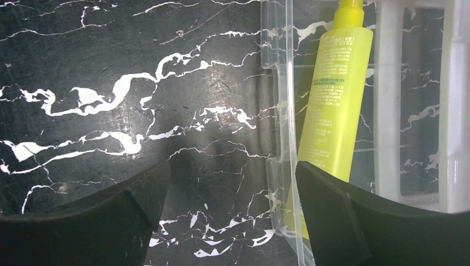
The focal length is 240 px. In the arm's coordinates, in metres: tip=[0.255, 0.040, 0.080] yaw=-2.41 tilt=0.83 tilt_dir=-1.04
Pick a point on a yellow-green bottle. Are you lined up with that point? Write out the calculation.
Yellow-green bottle: at (340, 72)
Spot straight below the gripper: (216, 152)
Offset right in the picture ≈ 0.089 m
Offset up in the picture ≈ 0.066 m
Picture right, in the arm's axes = (cos(yaw), sin(yaw)) = (cos(-2.41), sin(-2.41)) = (-0.744, -0.668)
Picture up, in the arm's axes = (-sin(yaw), cos(yaw)) = (0.668, -0.744)
Move = offset right × picture right + offset up × picture up = 0.089 × (-0.744, -0.668) + 0.066 × (0.668, -0.744) = (-0.022, -0.109) m
New position = tip + move = (0.255, 0.040) + (-0.022, -0.109) = (0.233, -0.069) m
Length of the move = √((-0.022)² + (-0.109)²) = 0.111 m
Lined up (within 0.02 m)? 0.111 ≥ 0.02, so no
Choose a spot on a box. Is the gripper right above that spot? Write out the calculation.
Box: at (412, 168)
Spot straight below the gripper: (216, 152)
Offset right in the picture ≈ 0.214 m
Offset up in the picture ≈ -0.024 m
Picture right, in the arm's axes = (cos(yaw), sin(yaw)) = (cos(-2.41), sin(-2.41)) = (-0.744, -0.668)
Picture up, in the arm's axes = (-sin(yaw), cos(yaw)) = (0.668, -0.744)
Move = offset right × picture right + offset up × picture up = 0.214 × (-0.744, -0.668) + (-0.024) × (0.668, -0.744) = (-0.175, -0.125) m
New position = tip + move = (0.255, 0.040) + (-0.175, -0.125) = (0.080, -0.085) m
Length of the move = √((-0.175)² + (-0.125)²) = 0.215 m
Lined up (within 0.02 m)? 0.215 ≥ 0.02, so no
